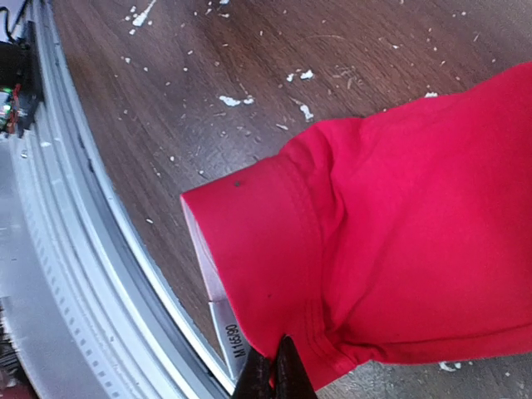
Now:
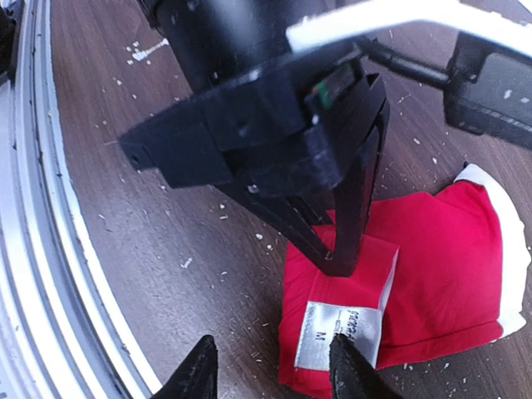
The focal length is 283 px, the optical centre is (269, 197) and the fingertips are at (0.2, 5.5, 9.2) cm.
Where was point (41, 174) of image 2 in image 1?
[95, 182]
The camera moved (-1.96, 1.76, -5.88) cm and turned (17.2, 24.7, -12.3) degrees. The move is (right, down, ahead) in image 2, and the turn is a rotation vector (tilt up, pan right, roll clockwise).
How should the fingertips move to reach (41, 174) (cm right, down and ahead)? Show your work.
Match in image 1: (95, 182)
Lens distortion: too large to triangulate
Depth ≈ 16.9 cm
Right of the camera ≈ -17.7 cm
Down from the camera ≈ -1.8 cm
Offset = (right, down, depth) − fingertips = (-17.7, -1.8, 16.9) − (0.2, 5.5, 9.2) = (-17.9, -7.3, 7.7) cm
Between the fingers? no
